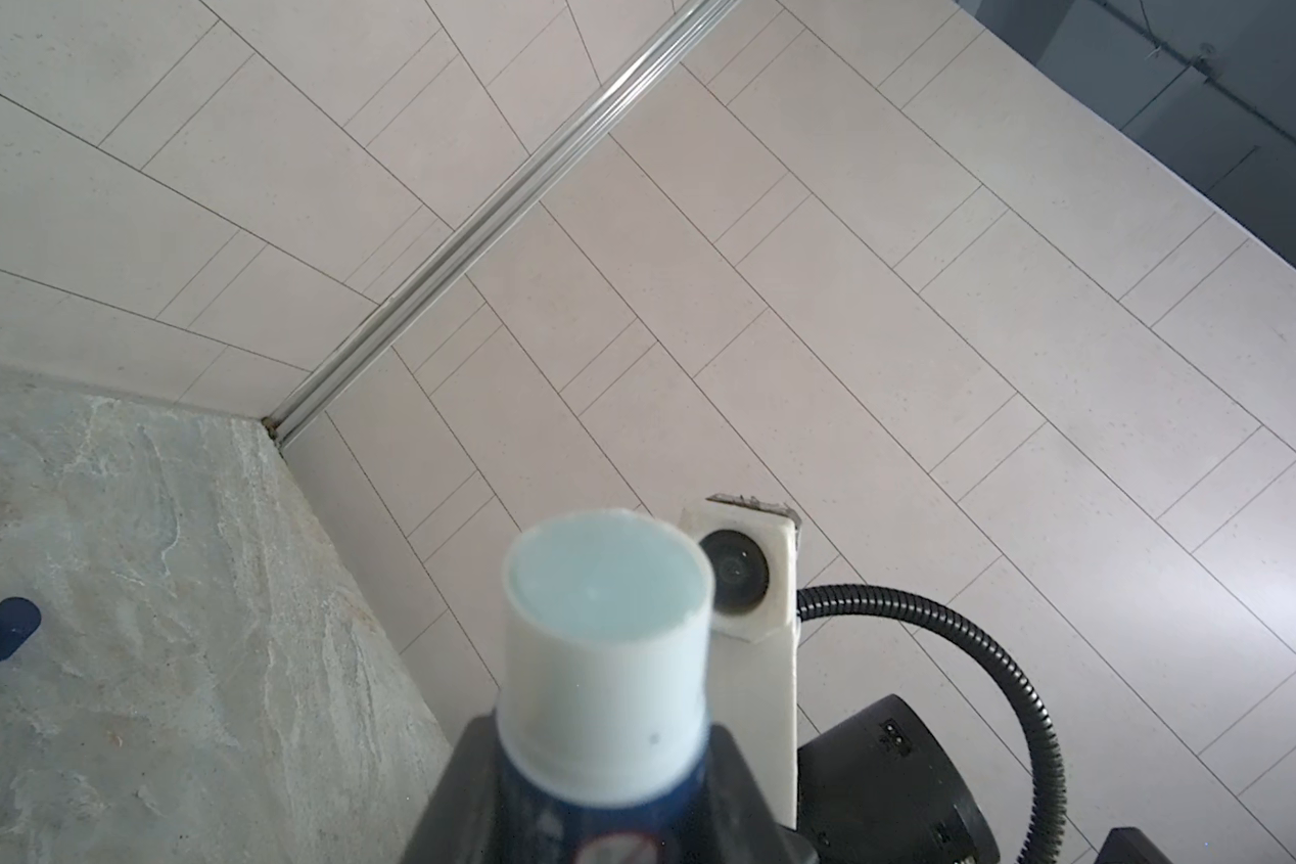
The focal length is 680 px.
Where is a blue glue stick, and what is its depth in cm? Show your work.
Location: (607, 581)
Endpoints: (496, 719), (708, 725)
Apparent size = √((708 - 496)² + (725 - 719)²) = 212 px
Actual size ≈ 2.5 cm
Depth = focal length × actual size / apparent size = 680 × 2.5 / 212 = 8.0 cm
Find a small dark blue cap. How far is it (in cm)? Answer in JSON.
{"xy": [14, 619], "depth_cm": 40.9}
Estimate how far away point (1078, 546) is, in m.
0.673
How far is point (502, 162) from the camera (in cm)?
84.5
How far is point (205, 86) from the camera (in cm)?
54.4
